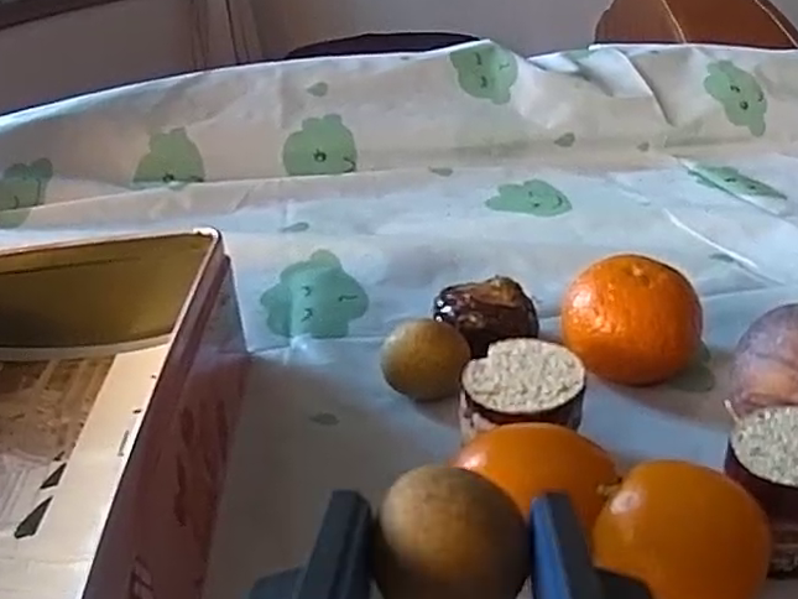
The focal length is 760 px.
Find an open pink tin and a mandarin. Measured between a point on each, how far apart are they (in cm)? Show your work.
Open pink tin: at (175, 468), depth ≈ 16.3 cm
Mandarin: at (632, 319), depth ≈ 22.6 cm
Difference in the image plane ≈ 12.3 cm
Depth difference = 22.6 - 16.3 = 6.3 cm
Distance = √(difference in the image plane² + depth difference²) = √(12.3² + 6.3²) = 13.8 cm
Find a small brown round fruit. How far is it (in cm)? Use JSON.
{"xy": [449, 548], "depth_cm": 10.6}
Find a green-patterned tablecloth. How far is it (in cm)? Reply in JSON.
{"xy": [595, 196], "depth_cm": 39.7}
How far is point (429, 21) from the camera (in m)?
2.446
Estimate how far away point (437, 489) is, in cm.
11.3
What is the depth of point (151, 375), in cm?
24.8
